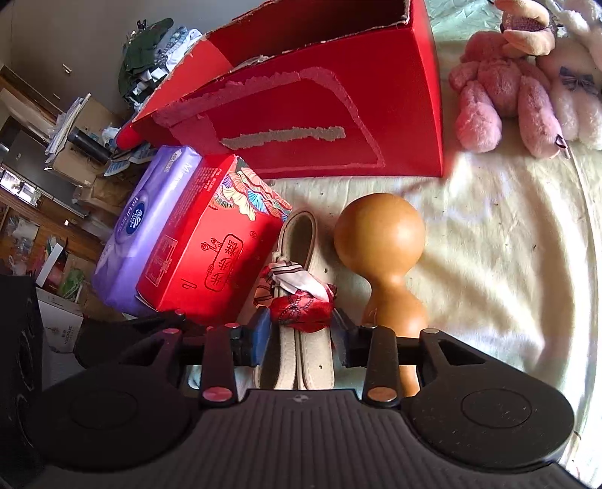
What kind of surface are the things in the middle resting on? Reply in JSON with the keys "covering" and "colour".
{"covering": "wrinkled cloth", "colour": "cream"}
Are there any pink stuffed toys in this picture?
Yes, there is a pink plush toy near the top right.
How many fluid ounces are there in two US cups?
Two US cups hold 16 US fluid ounces.
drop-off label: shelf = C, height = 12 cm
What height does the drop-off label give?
The drop-off label gives a height of 12 cm.
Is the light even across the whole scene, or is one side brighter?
The light is uneven, with the right side brighter and the left side noticeably darker.
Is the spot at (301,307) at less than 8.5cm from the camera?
No.
